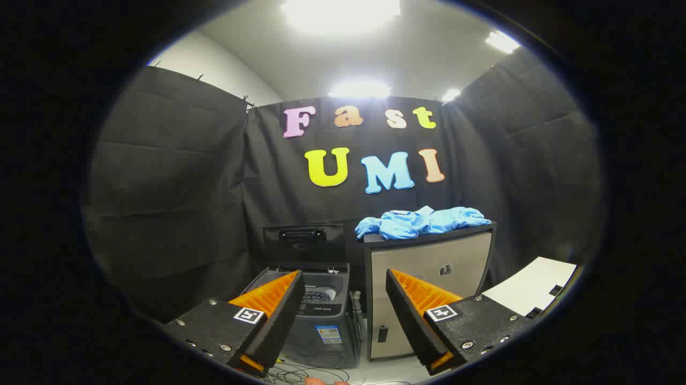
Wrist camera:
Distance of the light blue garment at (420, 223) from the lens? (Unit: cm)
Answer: approximately 42 centimetres
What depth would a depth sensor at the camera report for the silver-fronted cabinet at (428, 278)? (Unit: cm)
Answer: approximately 38 centimetres
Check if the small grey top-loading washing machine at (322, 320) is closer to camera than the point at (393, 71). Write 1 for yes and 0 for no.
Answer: 1
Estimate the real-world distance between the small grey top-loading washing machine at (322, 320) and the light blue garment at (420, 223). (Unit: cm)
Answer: approximately 41 centimetres
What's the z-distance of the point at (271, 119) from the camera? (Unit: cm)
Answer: approximately 117 centimetres
